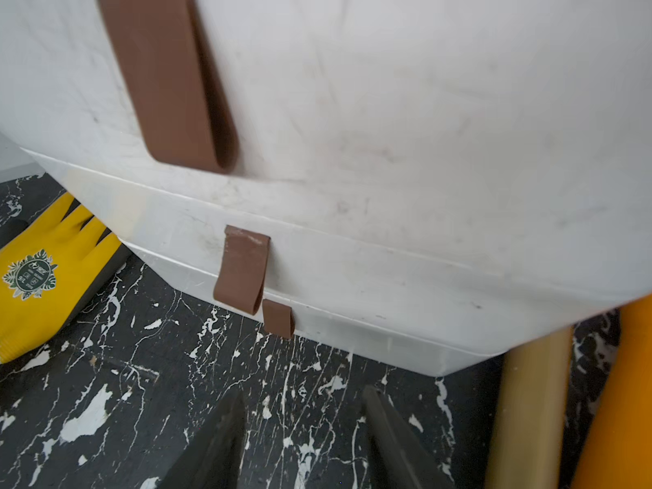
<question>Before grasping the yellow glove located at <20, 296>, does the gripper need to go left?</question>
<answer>yes</answer>
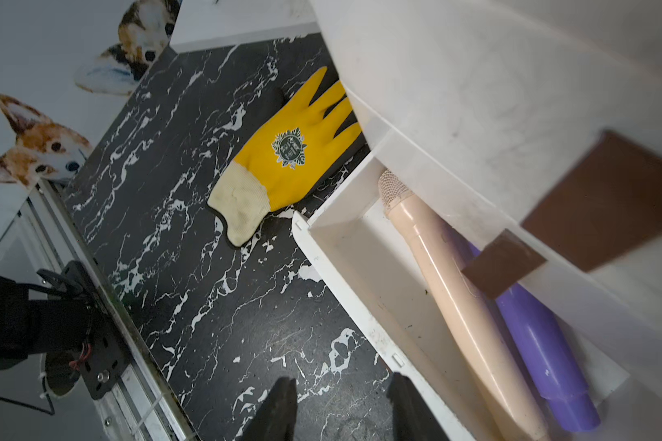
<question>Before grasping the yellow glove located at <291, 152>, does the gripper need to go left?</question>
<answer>yes</answer>
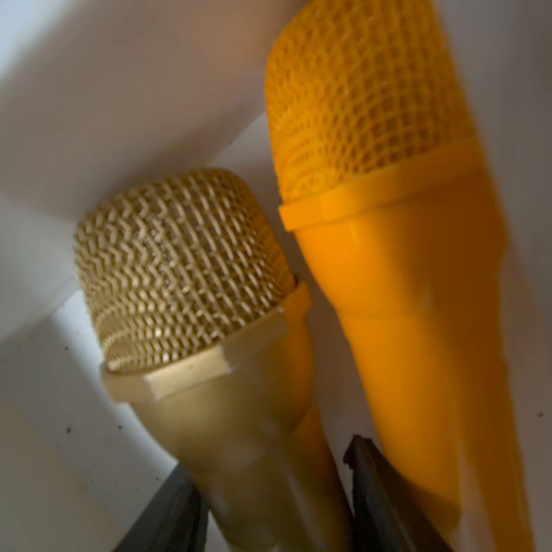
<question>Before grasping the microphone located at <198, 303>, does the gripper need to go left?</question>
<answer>yes</answer>
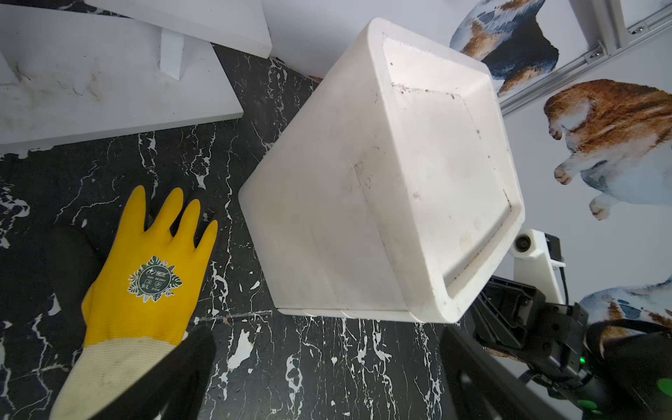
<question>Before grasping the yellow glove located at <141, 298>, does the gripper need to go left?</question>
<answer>yes</answer>
